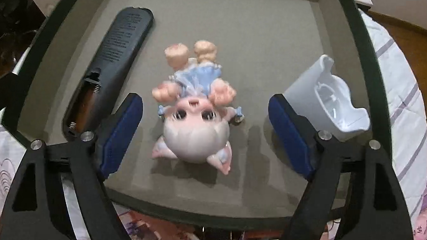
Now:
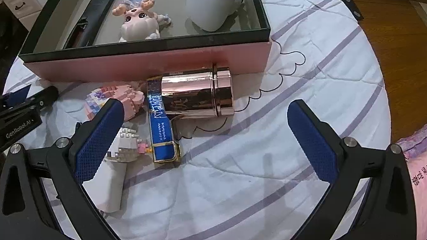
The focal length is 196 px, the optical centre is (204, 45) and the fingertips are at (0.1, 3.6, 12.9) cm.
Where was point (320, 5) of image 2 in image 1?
[406, 102]
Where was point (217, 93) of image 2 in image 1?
out of view
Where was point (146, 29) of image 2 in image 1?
[214, 146]
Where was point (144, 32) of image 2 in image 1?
[210, 149]
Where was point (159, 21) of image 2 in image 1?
[229, 121]
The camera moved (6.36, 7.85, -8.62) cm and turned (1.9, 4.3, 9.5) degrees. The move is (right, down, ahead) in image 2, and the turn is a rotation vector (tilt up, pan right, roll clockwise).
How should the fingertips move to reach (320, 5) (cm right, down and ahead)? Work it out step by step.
Same point in image 1: (406, 102)
Lens distortion: too large to triangulate
Depth ≈ 22.1 cm
Right of the camera ≈ 15.2 cm
Down from the camera ≈ -5.2 cm
From the fingertips = (right, down, depth) − fingertips = (15.2, -5.2, 22.1) − (0.1, 3.6, 12.9) = (15.1, -8.8, 9.2) cm
Is that point where the fingertips would close? no
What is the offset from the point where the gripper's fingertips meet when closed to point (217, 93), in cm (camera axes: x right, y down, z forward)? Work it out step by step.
Same point in image 1: out of view, so can't triangulate
Depth ≈ 13.5 cm
Right of the camera = (x − centre x) × depth / focal length = (217 − 204) × 13.5 / 196 = 0.9 cm
Down from the camera = (y − centre y) × depth / focal length = (93 − 45) × 13.5 / 196 = 3.3 cm
From the fingertips = (right, down, depth) − fingertips = (0.9, 3.3, 13.5) − (0.1, 3.6, 12.9) = (0.8, -0.3, 0.6) cm
Is that point where the fingertips would close? maybe
